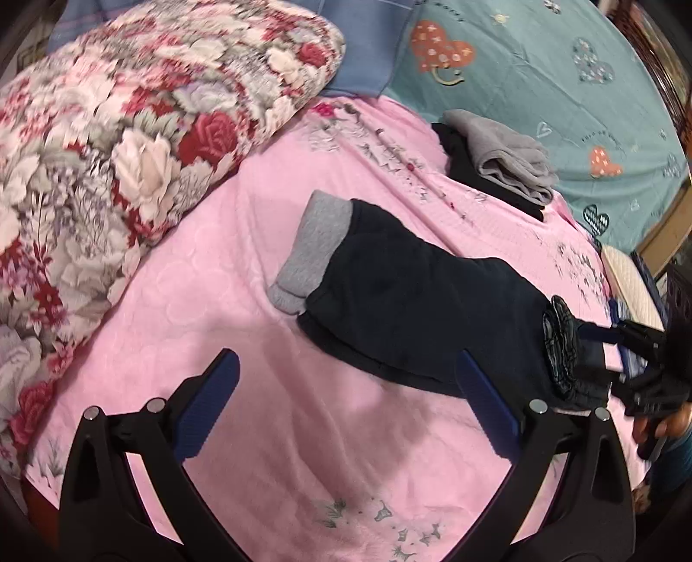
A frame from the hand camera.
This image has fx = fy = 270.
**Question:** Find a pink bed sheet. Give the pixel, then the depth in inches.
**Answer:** x=281, y=453, 5.0 in

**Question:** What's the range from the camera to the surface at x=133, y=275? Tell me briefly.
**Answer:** I'd say 6.4 in.

